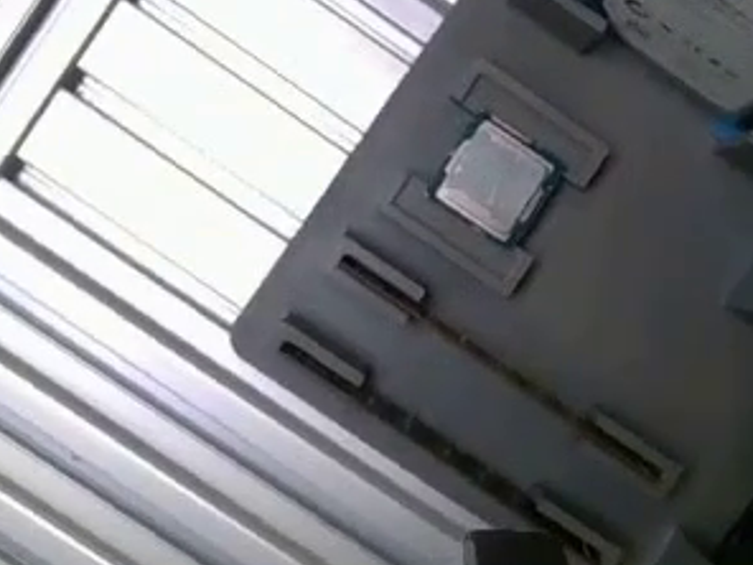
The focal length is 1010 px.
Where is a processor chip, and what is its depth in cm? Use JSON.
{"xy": [499, 181], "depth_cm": 35.0}
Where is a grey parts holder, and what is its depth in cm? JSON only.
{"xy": [560, 372], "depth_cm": 36.5}
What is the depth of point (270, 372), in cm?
35.8
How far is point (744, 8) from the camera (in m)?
0.27
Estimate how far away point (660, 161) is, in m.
0.36
